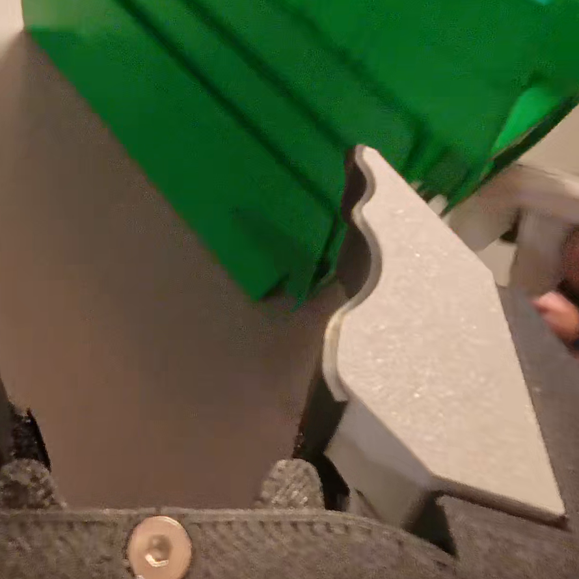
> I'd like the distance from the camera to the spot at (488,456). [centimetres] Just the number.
7.4
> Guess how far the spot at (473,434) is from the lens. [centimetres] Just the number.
7.6
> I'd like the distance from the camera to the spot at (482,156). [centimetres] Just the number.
17.6
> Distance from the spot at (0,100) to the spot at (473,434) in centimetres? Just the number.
32.9
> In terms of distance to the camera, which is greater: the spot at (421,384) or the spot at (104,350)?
spot at (104,350)
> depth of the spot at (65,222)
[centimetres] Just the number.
27.7
